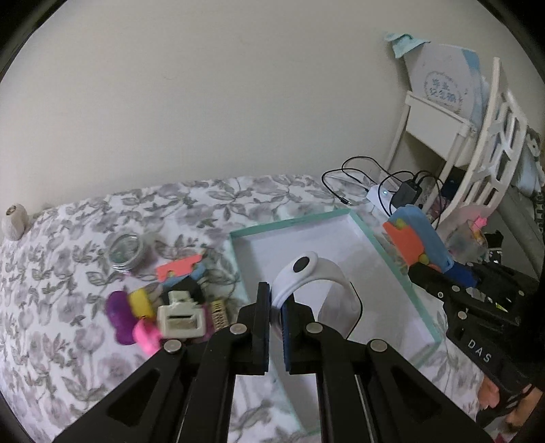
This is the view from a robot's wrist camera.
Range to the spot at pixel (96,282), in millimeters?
Roughly 248 mm from the viewpoint.

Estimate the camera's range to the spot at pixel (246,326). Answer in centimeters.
It's about 8.0 cm away.

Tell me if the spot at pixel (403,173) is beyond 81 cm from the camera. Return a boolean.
false

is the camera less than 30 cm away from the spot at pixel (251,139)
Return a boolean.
false

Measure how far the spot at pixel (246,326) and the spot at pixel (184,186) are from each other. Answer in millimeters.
I get 419 mm.

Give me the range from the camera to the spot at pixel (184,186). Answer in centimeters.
Maybe 42.8 cm.

